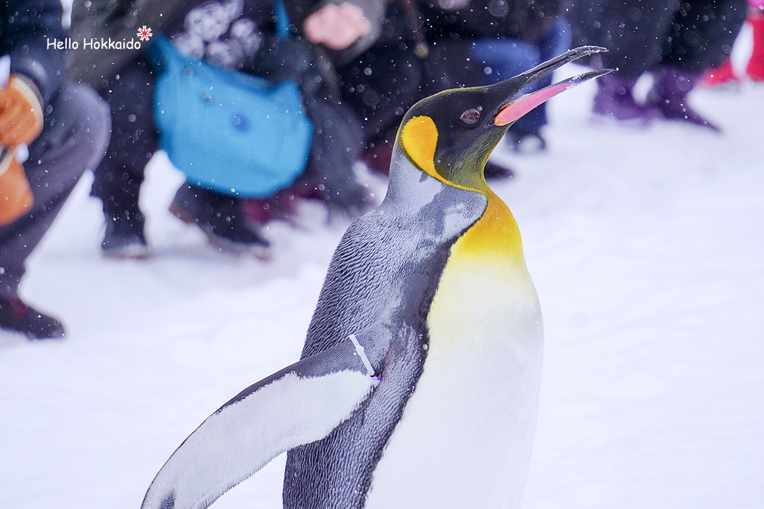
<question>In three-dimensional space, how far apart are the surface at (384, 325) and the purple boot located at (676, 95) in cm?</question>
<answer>approx. 191 cm</answer>
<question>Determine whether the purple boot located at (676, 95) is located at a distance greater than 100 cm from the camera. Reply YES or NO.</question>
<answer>YES</answer>
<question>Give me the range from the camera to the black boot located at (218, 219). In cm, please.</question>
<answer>approx. 195 cm</answer>
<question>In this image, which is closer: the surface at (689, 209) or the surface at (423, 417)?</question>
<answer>the surface at (423, 417)</answer>
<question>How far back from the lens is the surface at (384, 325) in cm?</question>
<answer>approx. 112 cm</answer>
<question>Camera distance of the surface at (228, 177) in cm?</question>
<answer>approx. 182 cm</answer>
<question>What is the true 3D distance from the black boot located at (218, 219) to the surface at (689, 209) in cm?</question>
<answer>approx. 99 cm</answer>
